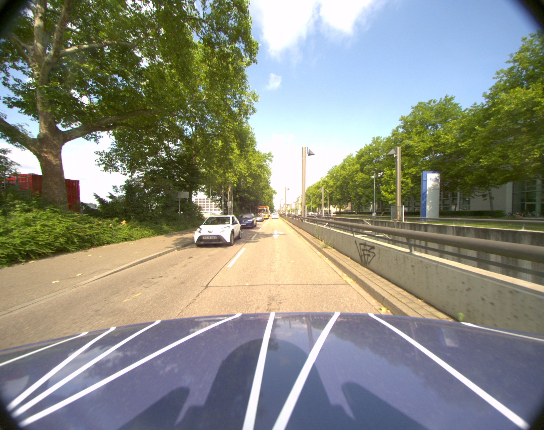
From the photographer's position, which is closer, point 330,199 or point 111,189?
point 111,189

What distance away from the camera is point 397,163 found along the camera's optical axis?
31.6 metres

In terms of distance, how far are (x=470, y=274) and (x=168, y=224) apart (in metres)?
16.0

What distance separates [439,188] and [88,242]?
2975 centimetres

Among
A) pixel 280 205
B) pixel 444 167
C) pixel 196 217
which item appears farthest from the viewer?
pixel 280 205

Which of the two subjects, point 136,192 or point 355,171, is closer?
point 136,192

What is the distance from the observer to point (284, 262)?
6.44 metres

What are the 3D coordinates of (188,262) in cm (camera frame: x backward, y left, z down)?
(-673, 299, 160)

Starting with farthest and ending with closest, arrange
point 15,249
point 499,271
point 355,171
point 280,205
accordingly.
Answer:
point 280,205
point 355,171
point 15,249
point 499,271

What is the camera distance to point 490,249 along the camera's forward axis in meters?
8.79

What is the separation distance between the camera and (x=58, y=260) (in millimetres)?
6334

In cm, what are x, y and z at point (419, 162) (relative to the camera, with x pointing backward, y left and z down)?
(-2560, -1963, -735)

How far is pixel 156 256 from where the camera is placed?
721cm

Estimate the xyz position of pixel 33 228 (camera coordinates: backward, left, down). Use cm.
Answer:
(-596, 749, 36)

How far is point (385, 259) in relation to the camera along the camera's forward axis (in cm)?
369

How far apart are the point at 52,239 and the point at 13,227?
35.6 inches

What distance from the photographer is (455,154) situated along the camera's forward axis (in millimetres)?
26382

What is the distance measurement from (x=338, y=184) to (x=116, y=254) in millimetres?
60058

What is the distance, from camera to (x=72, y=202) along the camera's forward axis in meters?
10.4

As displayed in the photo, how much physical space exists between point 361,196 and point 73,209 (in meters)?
44.2

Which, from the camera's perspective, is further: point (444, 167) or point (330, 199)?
point (330, 199)

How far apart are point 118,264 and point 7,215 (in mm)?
3964

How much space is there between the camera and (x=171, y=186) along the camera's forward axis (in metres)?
15.2
